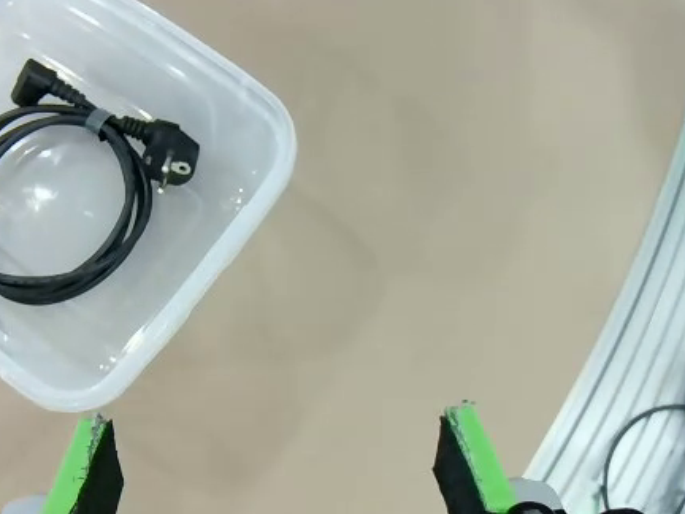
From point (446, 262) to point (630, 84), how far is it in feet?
0.96

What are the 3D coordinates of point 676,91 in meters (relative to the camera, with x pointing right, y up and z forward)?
(0.363, 0.179, 0.531)

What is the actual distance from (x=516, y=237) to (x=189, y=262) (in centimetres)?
25.2

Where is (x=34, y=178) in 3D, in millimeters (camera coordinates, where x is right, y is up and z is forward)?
(-222, 59, 373)

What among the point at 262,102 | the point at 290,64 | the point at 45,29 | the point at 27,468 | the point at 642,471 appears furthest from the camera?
the point at 642,471

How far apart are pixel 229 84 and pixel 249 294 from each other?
15.1 centimetres

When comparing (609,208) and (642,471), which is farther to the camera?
(642,471)

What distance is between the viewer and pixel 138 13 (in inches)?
12.17

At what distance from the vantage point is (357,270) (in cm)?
41.5

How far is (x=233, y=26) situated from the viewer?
44.6 centimetres

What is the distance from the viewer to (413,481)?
1.265 ft

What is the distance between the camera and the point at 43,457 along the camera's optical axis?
0.34 m

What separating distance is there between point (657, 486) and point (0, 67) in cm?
79.9

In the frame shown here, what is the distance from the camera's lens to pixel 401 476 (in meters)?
0.39

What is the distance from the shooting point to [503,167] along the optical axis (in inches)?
18.10

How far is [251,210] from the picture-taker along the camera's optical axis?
0.979ft

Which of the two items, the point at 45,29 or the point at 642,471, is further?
the point at 642,471

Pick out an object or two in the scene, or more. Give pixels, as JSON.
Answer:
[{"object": "clear plastic bin", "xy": [233, 232]}]
